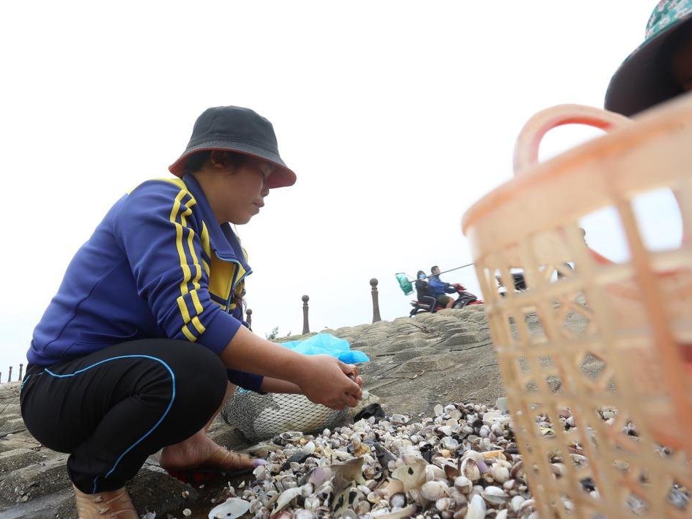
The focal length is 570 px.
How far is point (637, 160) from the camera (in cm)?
47.6
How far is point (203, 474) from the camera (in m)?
1.41
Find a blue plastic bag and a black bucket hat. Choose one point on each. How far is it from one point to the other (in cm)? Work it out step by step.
Blue plastic bag: pixel (327, 348), depth ≈ 176.4 cm
Black bucket hat: pixel (236, 139), depth ≈ 131.5 cm
Gap across the image ≈ 58.6 cm
Depth gap = 176.4 − 131.5 = 44.9 cm
Total distance = √(gap across the image² + depth gap²) = √(58.6² + 44.9²) = 73.8 cm
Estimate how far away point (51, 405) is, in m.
1.19
